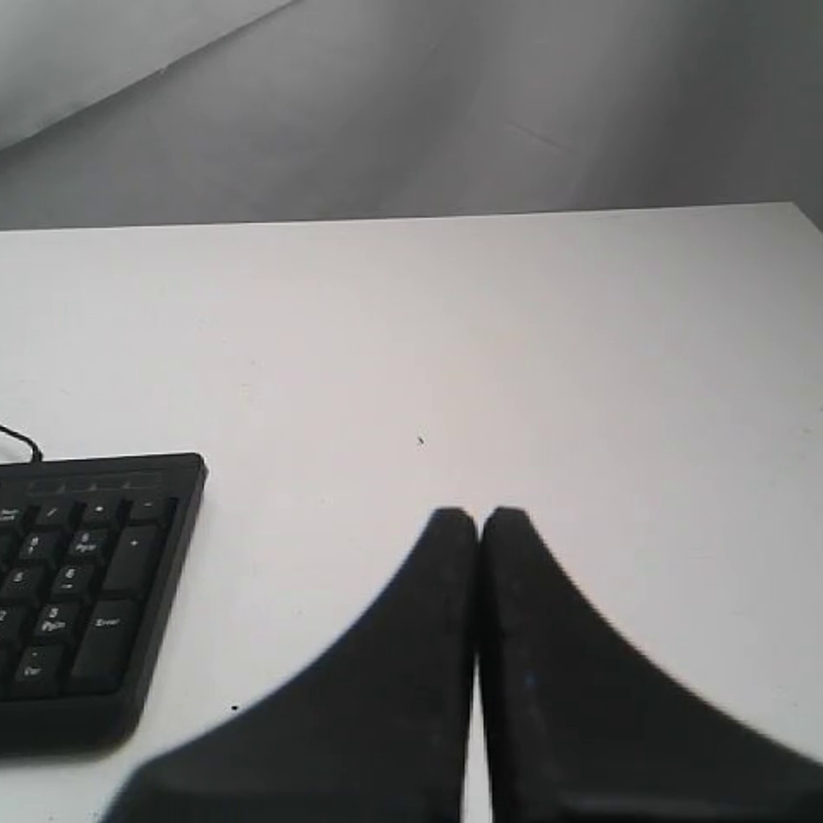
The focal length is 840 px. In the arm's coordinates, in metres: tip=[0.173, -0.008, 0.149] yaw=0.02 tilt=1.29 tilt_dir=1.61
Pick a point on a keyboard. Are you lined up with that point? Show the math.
Keyboard: at (48, 592)
Where the gripper would land, going straight down: below the picture
Error right in the picture ≈ -0.164 m
Error up in the picture ≈ 0.134 m
Picture right, in the arm's axes = (cos(yaw), sin(yaw)) = (cos(0.02), sin(0.02)) = (1.000, 0.020)
Picture up, in the arm's axes = (-sin(yaw), cos(yaw)) = (-0.020, 1.000)
Move = error right × picture right + error up × picture up = -0.164 × (1.000, 0.020) + 0.134 × (-0.020, 1.000) = (-0.167, 0.131) m
New position = tip + move = (0.173, -0.008) + (-0.167, 0.131) = (0.006, 0.123) m
Length of the move = √((-0.167)² + 0.131²) = 0.212 m
Lined up (within 0.02 m)? 0.212 ≥ 0.02, so no
